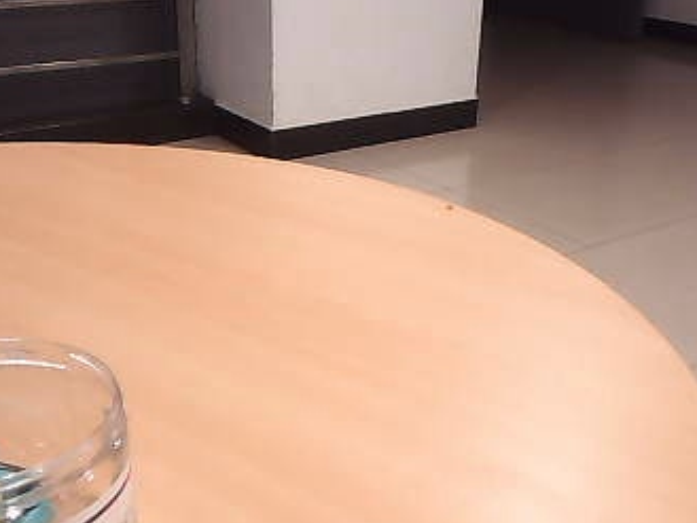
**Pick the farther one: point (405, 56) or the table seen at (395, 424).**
point (405, 56)

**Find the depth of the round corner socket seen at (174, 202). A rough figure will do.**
This photo doesn't show any round corner socket.

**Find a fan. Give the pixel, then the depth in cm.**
I can't answer that: there isn't a fan in the photo.

